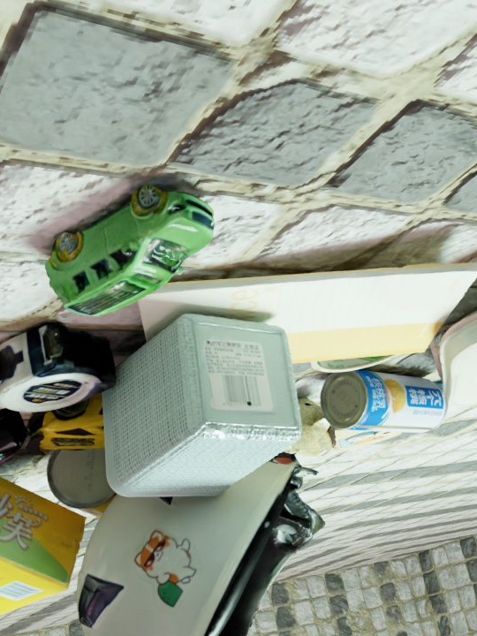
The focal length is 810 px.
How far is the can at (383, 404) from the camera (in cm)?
74.6
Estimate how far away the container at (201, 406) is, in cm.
52.0
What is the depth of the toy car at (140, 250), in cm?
39.5
